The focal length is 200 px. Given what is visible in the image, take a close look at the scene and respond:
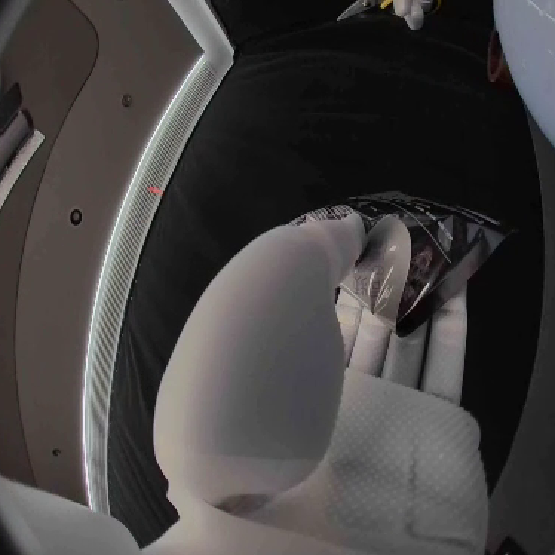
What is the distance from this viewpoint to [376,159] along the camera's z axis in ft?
1.921

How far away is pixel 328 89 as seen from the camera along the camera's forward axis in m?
0.743

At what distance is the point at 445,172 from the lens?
1.514 ft

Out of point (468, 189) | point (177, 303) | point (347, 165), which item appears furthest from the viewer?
point (177, 303)

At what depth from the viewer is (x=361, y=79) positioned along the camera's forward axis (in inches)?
26.46

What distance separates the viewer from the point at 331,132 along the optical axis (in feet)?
2.269

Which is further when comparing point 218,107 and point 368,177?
point 218,107

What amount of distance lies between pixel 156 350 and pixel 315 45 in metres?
1.582

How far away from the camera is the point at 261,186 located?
0.799 meters

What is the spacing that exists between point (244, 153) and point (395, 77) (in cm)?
74.4

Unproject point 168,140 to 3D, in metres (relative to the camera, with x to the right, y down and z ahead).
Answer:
(-0.715, -0.683, 1.090)

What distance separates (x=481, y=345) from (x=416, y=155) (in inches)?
20.24

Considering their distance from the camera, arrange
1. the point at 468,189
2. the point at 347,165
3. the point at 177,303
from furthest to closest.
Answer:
1. the point at 177,303
2. the point at 347,165
3. the point at 468,189

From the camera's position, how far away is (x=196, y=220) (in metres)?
0.954

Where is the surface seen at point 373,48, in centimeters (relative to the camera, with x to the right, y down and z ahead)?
(44.2, -91.0, 67.0)

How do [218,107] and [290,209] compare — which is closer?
[290,209]

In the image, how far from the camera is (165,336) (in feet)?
3.000

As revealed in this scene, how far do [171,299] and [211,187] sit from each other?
480 millimetres

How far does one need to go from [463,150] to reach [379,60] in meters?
0.541

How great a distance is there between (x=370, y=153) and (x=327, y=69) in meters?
0.523

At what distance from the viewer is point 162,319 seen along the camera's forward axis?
3.101 feet

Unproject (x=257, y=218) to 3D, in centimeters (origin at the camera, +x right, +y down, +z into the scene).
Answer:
(-8.0, -18.1, 77.3)

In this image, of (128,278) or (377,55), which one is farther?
(128,278)
